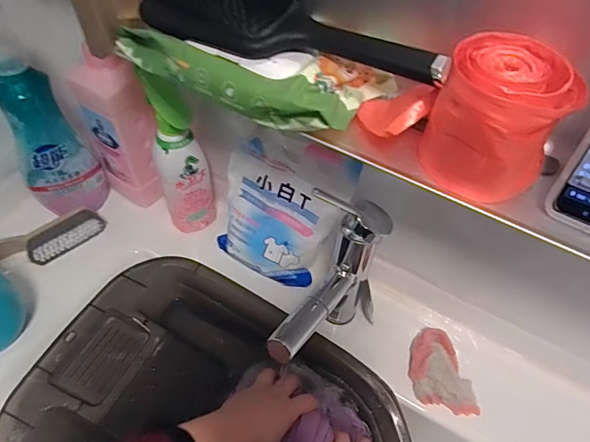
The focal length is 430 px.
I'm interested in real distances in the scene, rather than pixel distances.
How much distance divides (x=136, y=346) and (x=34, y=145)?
295 millimetres

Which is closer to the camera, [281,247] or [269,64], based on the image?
[269,64]

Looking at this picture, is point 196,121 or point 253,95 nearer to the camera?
point 253,95

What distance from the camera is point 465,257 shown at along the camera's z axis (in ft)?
2.066

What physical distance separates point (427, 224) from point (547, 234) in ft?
1.192

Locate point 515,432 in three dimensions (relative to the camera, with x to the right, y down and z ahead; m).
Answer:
(0.292, 0.279, 0.538)

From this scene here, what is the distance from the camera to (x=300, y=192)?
0.541m

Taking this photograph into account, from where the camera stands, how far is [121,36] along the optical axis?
388 millimetres

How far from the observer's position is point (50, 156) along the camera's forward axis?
582mm

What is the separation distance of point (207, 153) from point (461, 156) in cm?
42.2

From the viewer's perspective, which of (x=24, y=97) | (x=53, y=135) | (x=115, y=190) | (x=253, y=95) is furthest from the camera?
(x=115, y=190)

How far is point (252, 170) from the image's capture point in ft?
1.823

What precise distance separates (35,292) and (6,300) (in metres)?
0.107

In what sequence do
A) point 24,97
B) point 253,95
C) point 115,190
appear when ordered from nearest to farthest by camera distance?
1. point 253,95
2. point 24,97
3. point 115,190

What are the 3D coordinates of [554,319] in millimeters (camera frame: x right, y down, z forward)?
(340, 129, 544)

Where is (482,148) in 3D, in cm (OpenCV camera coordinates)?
(11.7, -4.5, 26.8)

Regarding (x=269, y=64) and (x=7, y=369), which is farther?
(x=7, y=369)

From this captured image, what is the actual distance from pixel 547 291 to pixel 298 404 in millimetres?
361

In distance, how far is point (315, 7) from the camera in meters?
0.367

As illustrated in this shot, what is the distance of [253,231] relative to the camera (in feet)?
1.903

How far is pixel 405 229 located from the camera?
661mm

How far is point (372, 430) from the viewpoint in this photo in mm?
533

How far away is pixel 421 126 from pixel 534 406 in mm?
438
